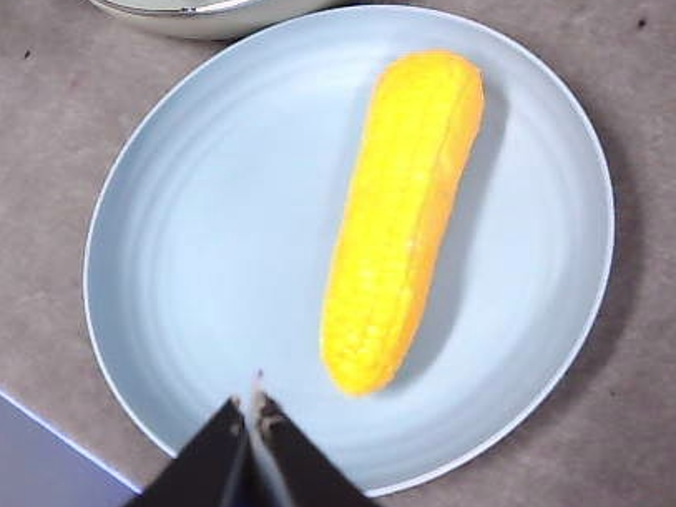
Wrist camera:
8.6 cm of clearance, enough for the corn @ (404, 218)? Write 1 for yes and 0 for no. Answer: 1
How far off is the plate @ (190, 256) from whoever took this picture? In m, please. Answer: 0.320
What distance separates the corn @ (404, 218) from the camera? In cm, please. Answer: 25.4
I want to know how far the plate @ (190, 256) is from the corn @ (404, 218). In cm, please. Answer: 10.3
